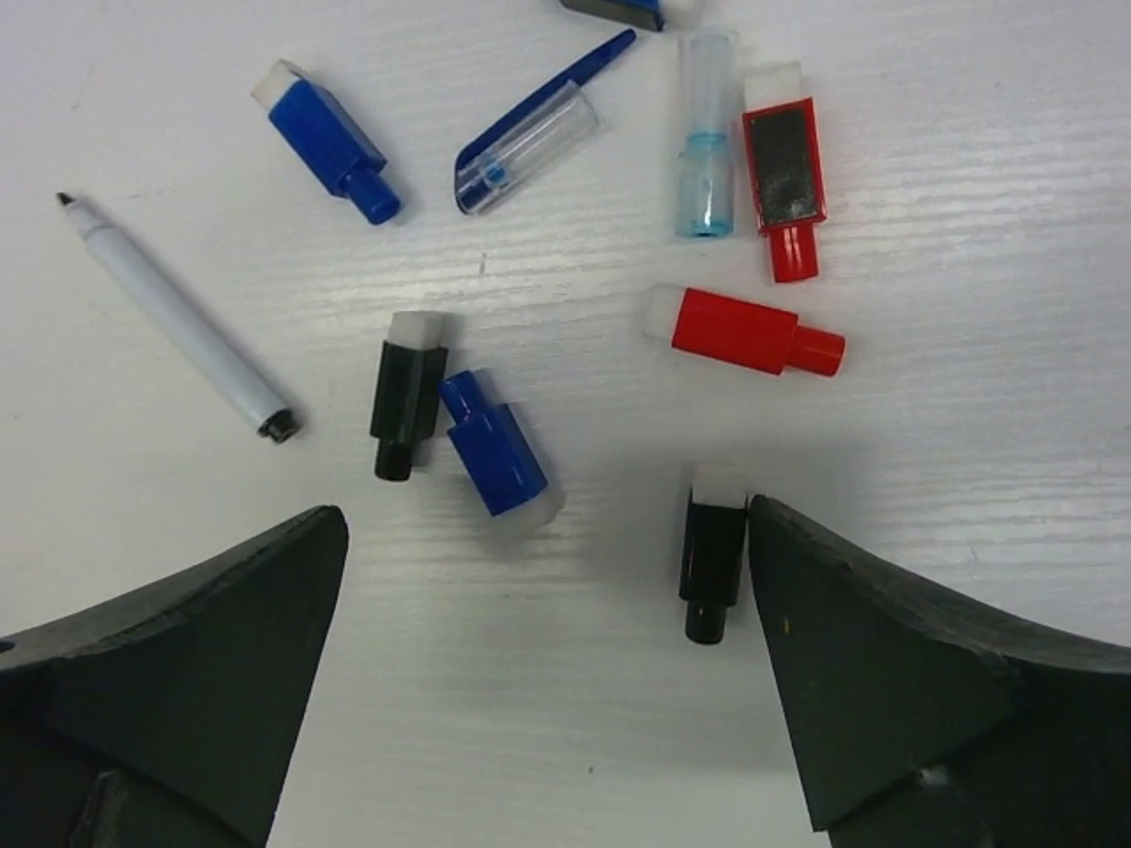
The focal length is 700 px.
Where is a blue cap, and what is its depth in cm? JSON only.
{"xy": [500, 463], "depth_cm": 15.8}
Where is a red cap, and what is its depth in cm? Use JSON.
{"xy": [796, 264], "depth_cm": 14.0}
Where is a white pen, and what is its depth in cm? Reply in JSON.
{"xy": [144, 281], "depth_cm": 18.1}
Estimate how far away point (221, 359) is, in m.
0.179
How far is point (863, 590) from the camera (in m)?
0.092
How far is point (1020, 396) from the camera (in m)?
0.142
